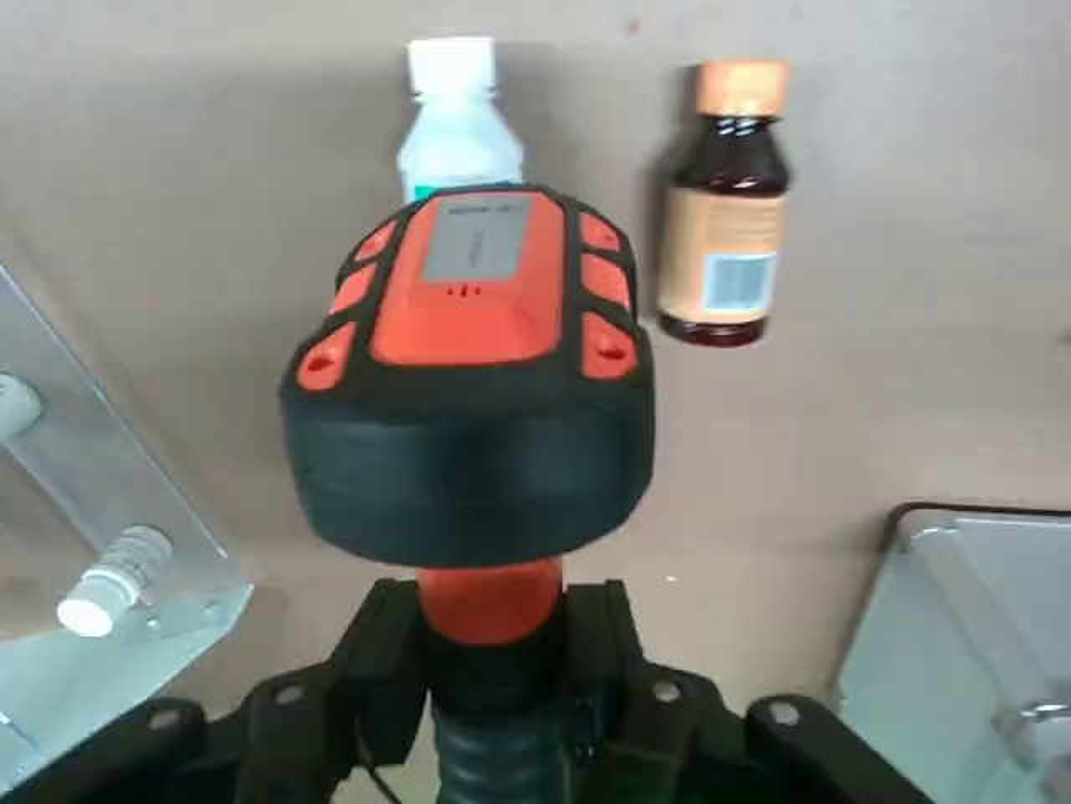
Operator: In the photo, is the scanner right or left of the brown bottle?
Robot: left
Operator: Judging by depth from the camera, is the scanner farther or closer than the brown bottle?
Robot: closer
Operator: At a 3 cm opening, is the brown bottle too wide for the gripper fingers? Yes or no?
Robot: yes
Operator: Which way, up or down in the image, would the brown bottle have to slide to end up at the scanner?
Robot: down
